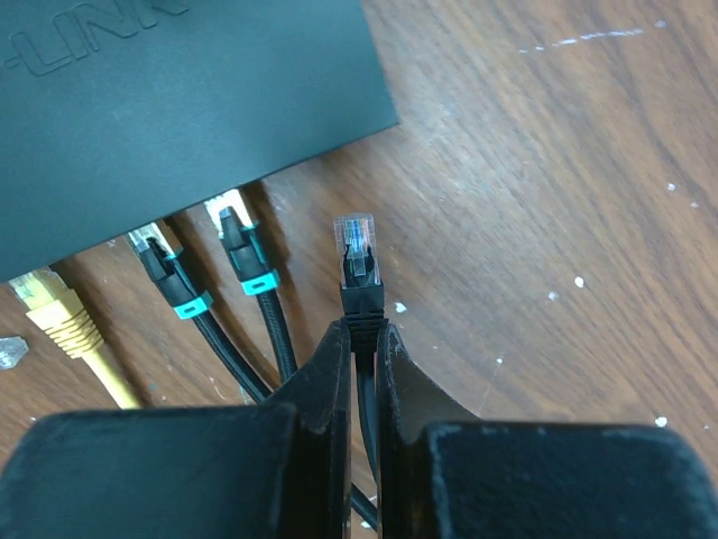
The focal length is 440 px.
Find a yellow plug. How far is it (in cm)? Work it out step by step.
Position in the image: (58, 313)
Endpoints: (66, 353), (94, 324)
Size in the image = √((94 - 66)² + (353 - 324)²) = 40 px
Actual size ≈ 1.3 cm
Depth = focal length × actual size / size in the image = 440 × 1.3 / 40 = 14.3 cm
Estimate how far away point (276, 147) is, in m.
0.12
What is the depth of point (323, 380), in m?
0.09
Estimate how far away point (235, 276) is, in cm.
15.9
